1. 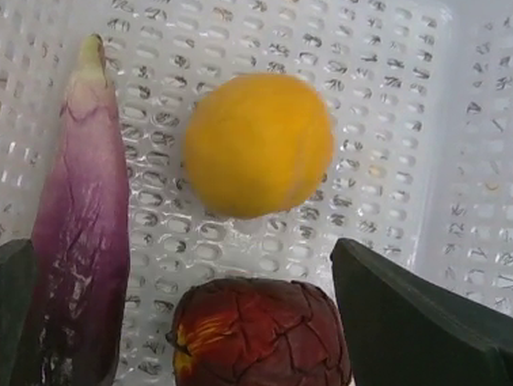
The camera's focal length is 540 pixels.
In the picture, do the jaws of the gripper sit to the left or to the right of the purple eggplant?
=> Right
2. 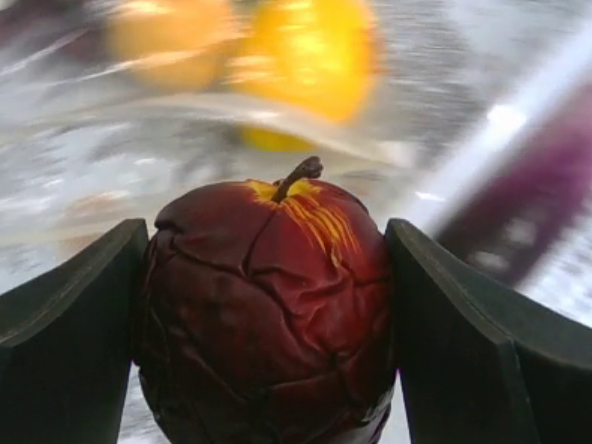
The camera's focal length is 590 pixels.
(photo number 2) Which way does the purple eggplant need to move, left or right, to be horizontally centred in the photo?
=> Left
